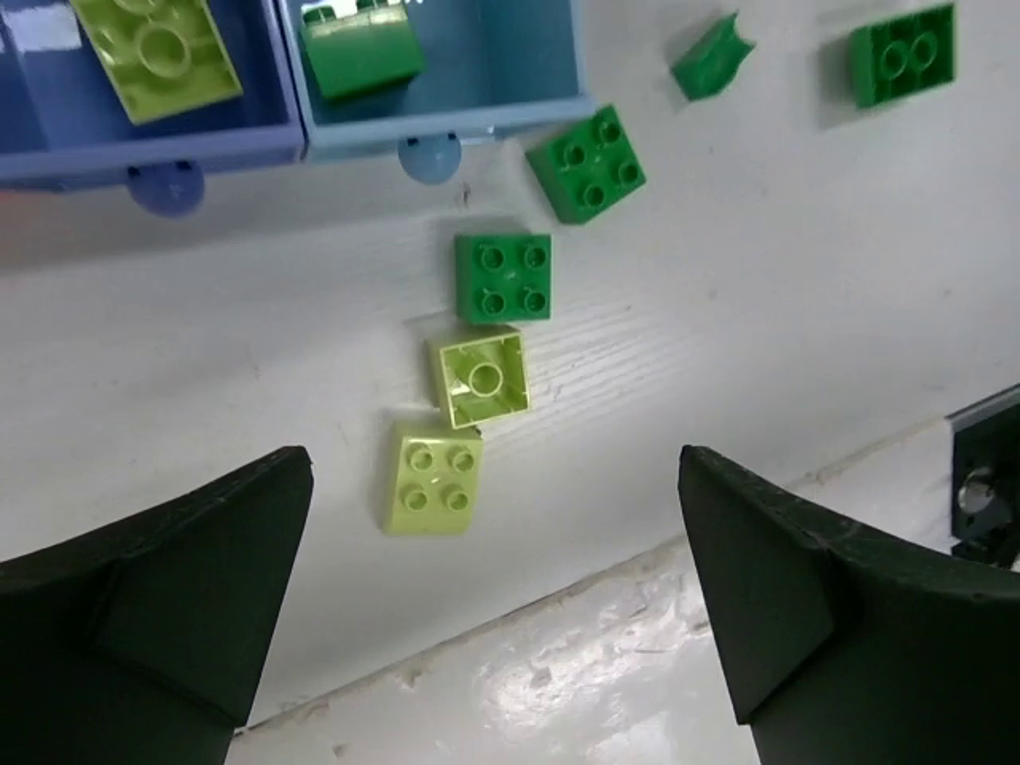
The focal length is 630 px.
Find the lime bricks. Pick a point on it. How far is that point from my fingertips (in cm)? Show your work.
Where the fingertips would meet: pixel (490, 459), depth ≈ 14.9 cm
Lime bricks: pixel (435, 478), depth ≈ 23.7 cm
Ahead = object depth − fingertip depth = 23.7 − 14.9 = 8.8 cm
Right of the fingertips ≈ -2.4 cm
Down from the fingertips ≈ 1.7 cm
Straight-line distance = √(ahead² + right² + down²) = √(8.8² + (-2.4)² + 1.7²) = 9.3 cm
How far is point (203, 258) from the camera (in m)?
0.208
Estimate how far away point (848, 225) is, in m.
0.295
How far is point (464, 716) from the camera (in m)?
0.292
